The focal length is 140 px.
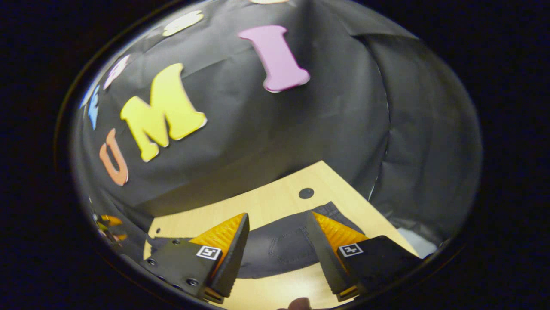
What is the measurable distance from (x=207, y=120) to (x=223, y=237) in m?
0.402

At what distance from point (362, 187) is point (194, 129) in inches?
34.14

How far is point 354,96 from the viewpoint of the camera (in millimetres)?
425

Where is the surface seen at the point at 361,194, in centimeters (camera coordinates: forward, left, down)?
(71.1, -52.8, 25.3)

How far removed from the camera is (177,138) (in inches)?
15.14

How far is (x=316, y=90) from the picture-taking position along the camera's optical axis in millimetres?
409

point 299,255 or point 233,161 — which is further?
point 233,161

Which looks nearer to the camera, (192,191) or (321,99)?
(321,99)

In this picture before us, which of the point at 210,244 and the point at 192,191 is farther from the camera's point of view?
the point at 192,191

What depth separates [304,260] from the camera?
0.748 feet

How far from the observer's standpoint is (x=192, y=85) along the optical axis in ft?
1.057

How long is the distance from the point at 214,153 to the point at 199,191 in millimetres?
221

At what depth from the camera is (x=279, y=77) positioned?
36.3 cm

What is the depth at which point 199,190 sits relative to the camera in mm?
506

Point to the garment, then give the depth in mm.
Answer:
(284,247), 281 mm

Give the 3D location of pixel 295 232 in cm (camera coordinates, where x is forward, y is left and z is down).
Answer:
(31.5, -5.2, 22.0)

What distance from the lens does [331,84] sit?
40.3 centimetres

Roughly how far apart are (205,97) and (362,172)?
75.3 centimetres
